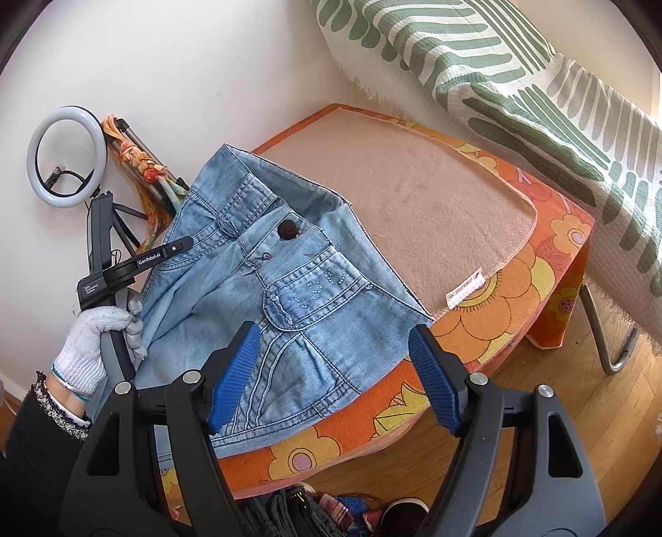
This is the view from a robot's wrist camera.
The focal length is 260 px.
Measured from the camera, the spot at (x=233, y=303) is 24 cm away.
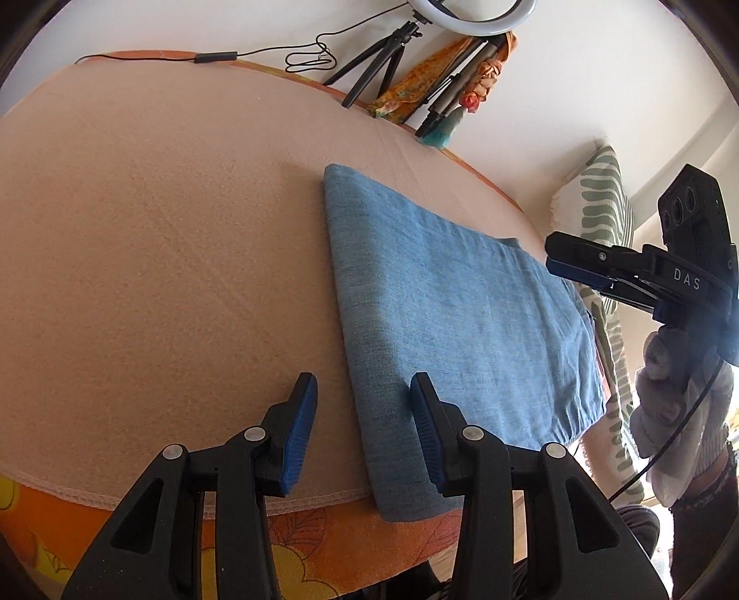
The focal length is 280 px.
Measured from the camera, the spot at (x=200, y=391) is 10 cm away.
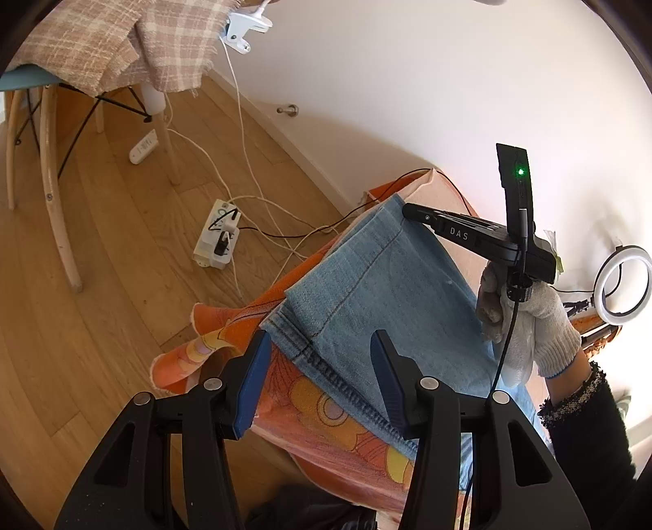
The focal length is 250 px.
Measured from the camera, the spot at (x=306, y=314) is 14 cm away.
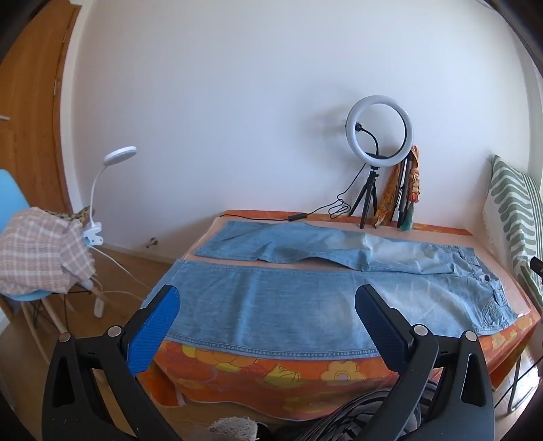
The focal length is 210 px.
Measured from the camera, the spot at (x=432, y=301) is 29 cm away.
